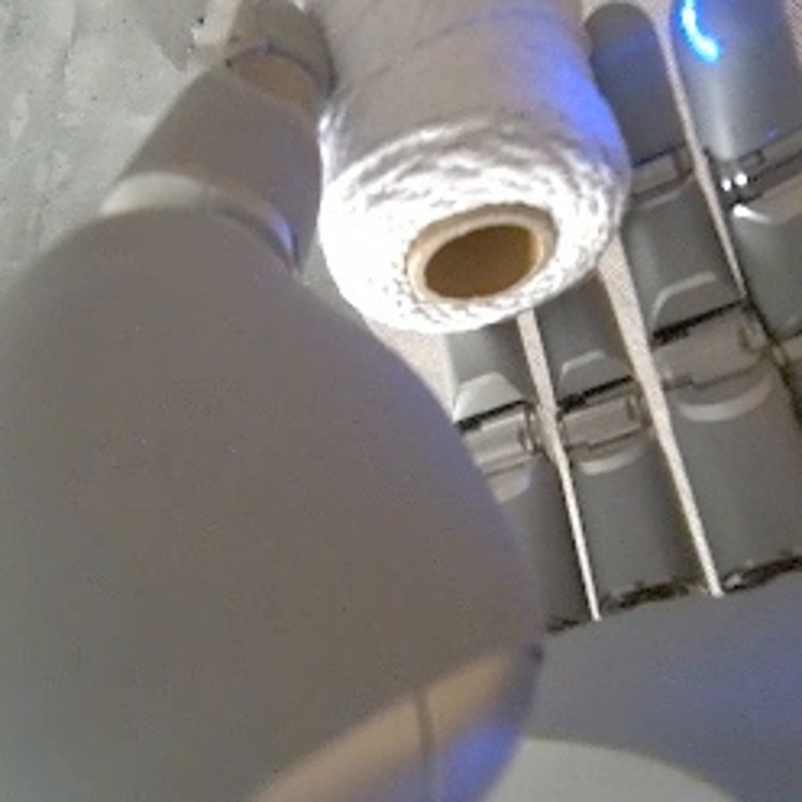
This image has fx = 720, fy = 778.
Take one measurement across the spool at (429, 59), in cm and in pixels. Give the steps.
Real span ≈ 4.0 cm
Opposite edges: (338, 76), (584, 33)
Span in the image = √((584 - 338)² + (76 - 33)²) = 250 px
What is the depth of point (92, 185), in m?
1.096
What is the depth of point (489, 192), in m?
0.107
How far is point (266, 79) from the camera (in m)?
0.101
